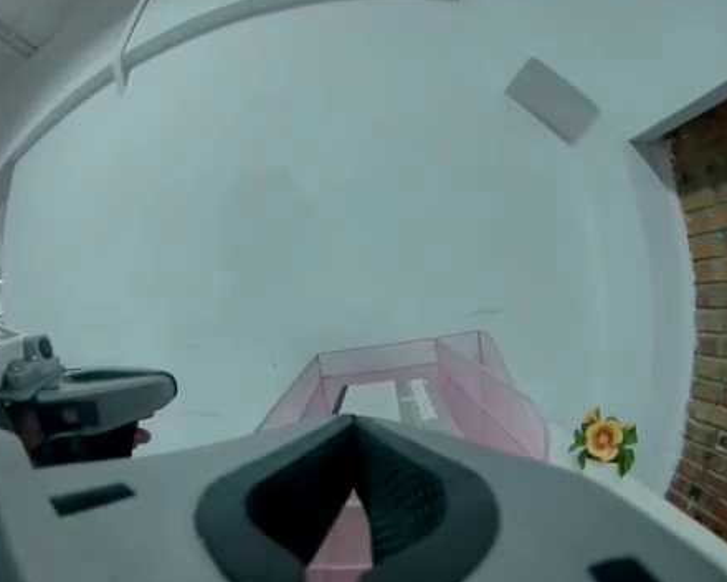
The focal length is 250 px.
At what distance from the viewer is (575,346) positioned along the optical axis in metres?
0.484

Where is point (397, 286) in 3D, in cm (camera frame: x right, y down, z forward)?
(6.8, -0.8, 50.0)

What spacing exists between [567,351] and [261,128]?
2.962 feet

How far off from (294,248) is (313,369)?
9.77 inches

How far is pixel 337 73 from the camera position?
1.684 feet

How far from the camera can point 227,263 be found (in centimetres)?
51.1

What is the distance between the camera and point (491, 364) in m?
0.405

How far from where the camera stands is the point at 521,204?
0.497 metres

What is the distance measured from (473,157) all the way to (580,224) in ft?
1.045

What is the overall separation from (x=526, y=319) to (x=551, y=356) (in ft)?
0.379

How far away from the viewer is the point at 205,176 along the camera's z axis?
51.6 centimetres

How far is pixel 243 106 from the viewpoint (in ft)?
1.698

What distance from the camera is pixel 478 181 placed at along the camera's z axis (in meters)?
0.500

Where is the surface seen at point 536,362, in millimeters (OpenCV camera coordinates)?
(393, 163, 488)
